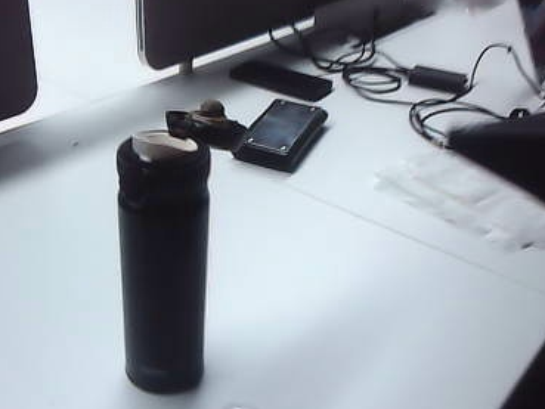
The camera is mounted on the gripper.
the phone near (279,129) z distance from camera: 35 inches.
the thermos near (163,265) camera range: 18 inches.
range to pixel (310,130): 36 inches.
